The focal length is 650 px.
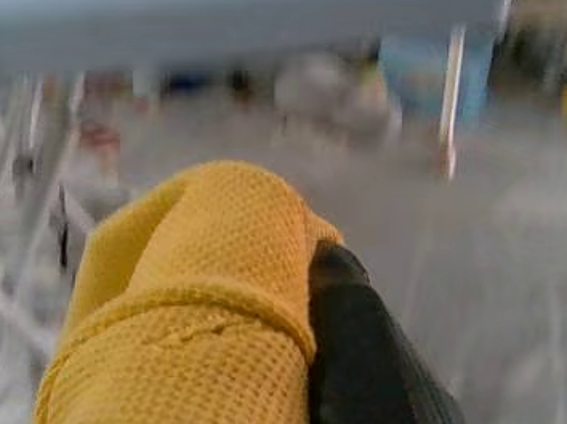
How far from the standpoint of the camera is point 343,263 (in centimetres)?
8.0

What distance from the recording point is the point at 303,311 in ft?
0.22

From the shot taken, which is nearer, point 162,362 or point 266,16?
point 162,362

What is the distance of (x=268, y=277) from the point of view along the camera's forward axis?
67 mm

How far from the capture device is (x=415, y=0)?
42.0 centimetres

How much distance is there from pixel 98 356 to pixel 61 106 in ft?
2.05

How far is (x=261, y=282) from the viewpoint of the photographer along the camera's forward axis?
65 mm

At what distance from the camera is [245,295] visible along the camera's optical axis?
6.1cm

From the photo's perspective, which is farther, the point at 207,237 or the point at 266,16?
the point at 266,16

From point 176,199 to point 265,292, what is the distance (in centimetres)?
2.9

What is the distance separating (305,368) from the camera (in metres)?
0.06

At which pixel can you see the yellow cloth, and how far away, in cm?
[165,380], 5.5 cm

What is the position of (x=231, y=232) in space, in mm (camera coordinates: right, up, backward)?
(-6, -2, -71)

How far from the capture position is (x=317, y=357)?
6.4 centimetres

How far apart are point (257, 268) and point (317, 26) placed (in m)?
0.36

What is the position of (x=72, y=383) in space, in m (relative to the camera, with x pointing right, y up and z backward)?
(-0.021, -0.017, -0.061)
